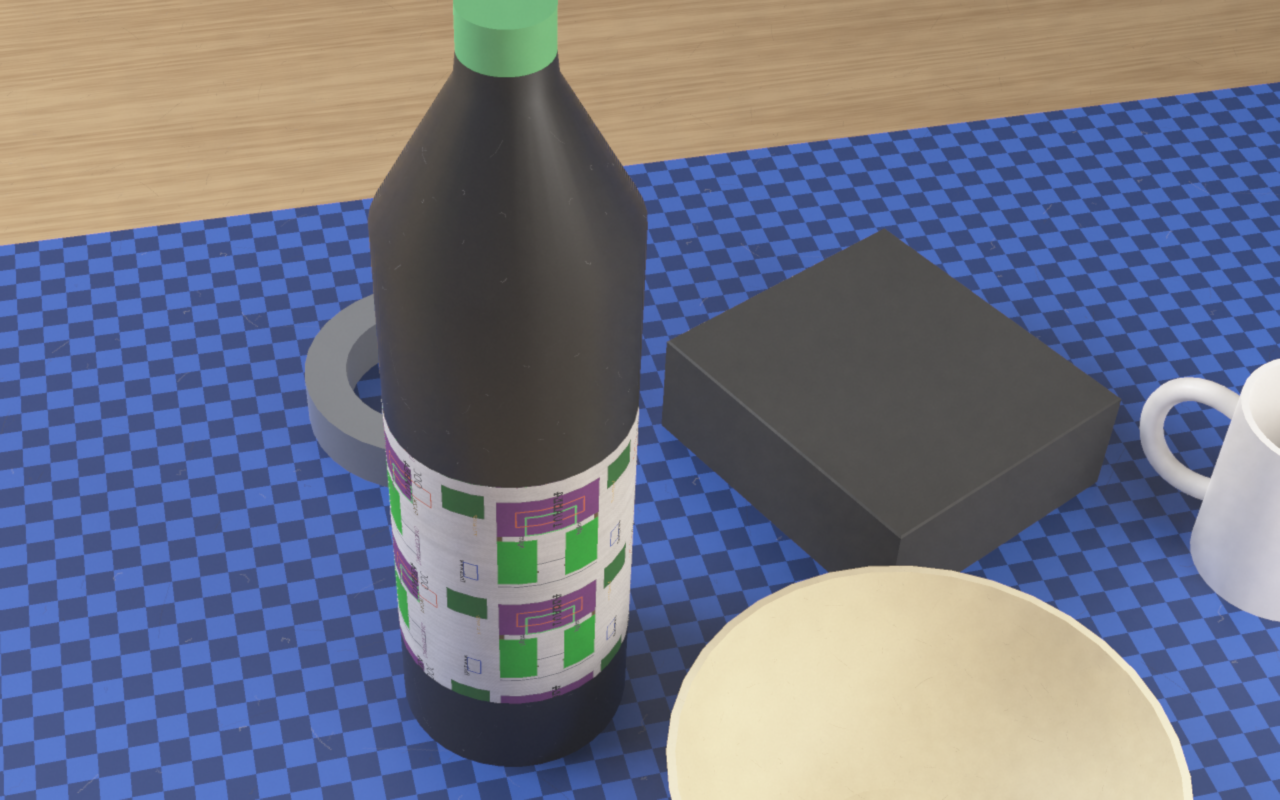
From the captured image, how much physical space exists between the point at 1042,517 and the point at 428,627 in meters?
0.292

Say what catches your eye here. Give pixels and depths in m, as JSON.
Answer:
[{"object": "mug", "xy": [1234, 489], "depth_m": 0.771}]

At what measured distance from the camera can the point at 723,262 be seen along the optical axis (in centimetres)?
94.9

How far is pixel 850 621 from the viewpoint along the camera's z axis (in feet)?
2.359

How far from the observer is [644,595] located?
790mm

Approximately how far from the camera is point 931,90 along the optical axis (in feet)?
7.157

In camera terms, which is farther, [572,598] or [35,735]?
[35,735]

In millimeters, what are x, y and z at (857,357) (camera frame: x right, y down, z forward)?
(94, -18, 823)

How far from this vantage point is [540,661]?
2.242 ft

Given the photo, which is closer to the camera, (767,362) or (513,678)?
(513,678)

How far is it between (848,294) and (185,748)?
34.7cm

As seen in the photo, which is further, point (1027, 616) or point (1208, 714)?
point (1208, 714)

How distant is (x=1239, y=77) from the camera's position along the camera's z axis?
7.297 ft

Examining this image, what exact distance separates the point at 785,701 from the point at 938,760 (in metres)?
0.064

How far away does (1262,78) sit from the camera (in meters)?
2.224

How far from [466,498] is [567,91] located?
14.3 cm

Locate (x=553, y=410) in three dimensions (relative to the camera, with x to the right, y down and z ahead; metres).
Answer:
(-0.027, 0.003, 0.598)

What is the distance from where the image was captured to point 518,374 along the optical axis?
0.584 meters
